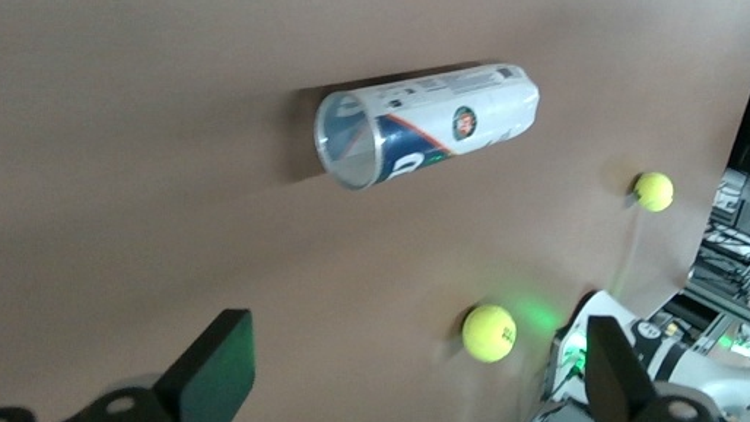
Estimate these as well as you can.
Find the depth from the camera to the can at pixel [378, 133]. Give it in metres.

About 0.408m.

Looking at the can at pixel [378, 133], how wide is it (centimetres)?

About 7.0cm.

